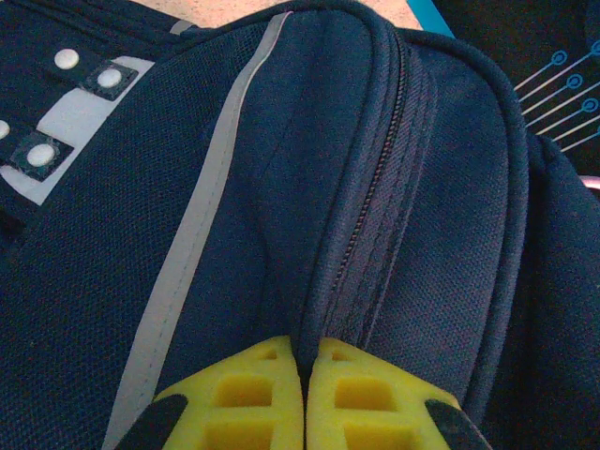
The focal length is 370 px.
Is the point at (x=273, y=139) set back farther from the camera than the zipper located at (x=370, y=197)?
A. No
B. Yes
B
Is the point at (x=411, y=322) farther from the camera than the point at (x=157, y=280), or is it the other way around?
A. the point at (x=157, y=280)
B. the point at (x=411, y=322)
A
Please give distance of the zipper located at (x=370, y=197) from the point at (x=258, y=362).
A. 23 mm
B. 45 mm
B
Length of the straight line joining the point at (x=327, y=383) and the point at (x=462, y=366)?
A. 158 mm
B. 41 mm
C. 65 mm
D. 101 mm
B
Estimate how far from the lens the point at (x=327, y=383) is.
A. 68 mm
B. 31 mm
A
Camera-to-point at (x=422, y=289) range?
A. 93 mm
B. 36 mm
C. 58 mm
A
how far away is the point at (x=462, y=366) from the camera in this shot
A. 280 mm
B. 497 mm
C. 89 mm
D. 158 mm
C
